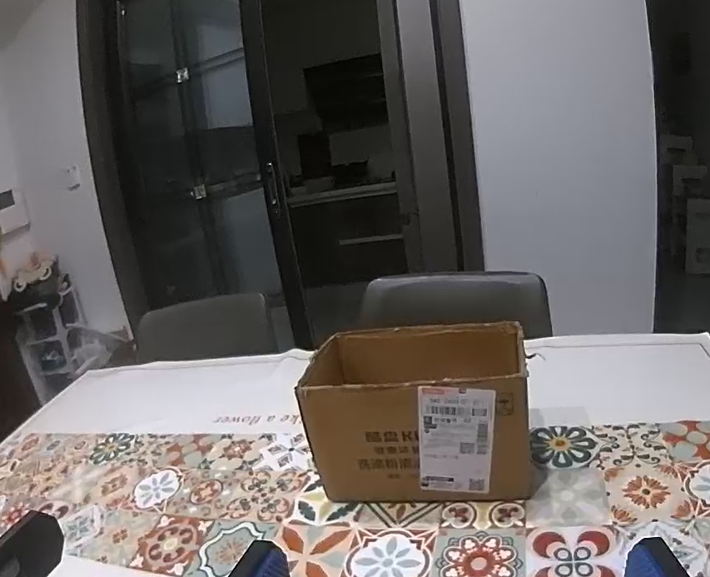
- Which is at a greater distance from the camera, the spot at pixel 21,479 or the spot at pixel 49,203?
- the spot at pixel 49,203
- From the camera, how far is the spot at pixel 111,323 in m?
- about 2.23 meters
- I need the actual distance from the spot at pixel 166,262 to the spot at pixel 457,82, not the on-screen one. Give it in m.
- about 1.42 meters
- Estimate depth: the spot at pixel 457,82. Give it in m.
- about 1.54 meters
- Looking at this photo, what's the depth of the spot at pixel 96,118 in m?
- about 1.97 meters
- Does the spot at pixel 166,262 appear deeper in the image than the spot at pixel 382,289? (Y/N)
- Y
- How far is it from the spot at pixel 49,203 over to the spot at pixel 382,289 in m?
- about 1.96 meters
